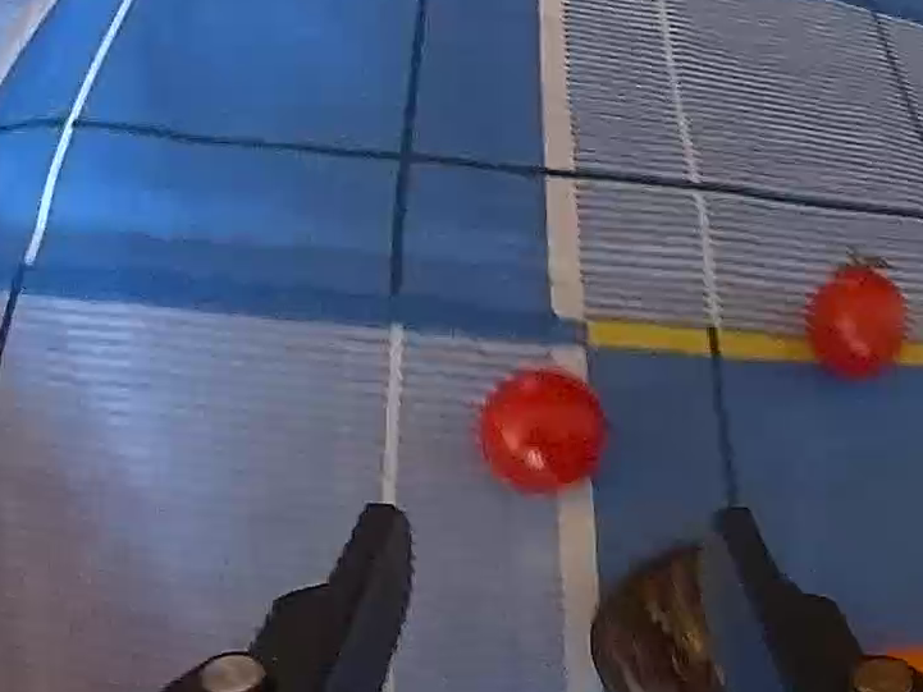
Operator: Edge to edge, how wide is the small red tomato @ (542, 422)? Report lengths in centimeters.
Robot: About 2.5 cm
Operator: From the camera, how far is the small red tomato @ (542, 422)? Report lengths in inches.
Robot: About 6.1 in
